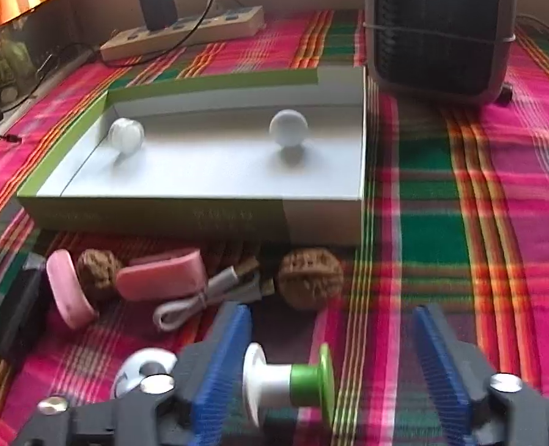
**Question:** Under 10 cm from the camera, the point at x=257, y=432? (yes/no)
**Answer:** No.

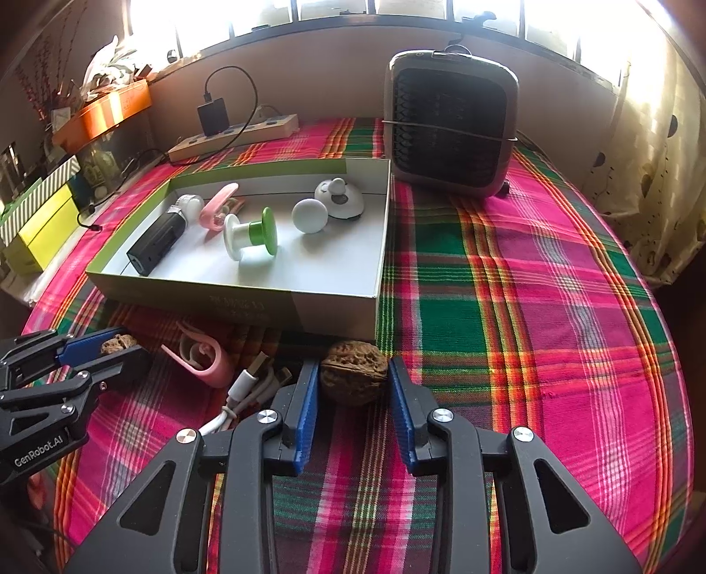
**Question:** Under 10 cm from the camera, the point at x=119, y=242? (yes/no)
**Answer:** No.

